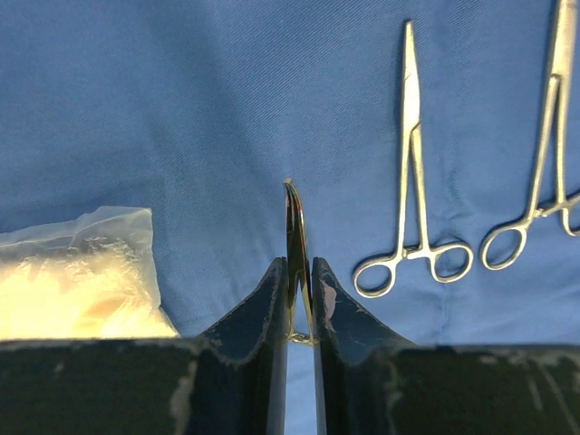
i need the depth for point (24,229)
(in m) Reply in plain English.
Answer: The depth of point (24,229) is 0.139m.
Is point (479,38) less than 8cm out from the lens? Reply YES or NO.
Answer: NO
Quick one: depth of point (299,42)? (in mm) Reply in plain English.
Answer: Point (299,42) has a depth from the camera of 122mm.
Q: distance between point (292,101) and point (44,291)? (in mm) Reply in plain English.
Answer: Going straight from point (292,101) to point (44,291) covers 110mm.
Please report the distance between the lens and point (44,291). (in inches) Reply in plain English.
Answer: The z-distance from the camera to point (44,291) is 5.5in.
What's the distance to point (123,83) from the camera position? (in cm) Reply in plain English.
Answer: In camera coordinates, point (123,83) has a depth of 12.0cm.
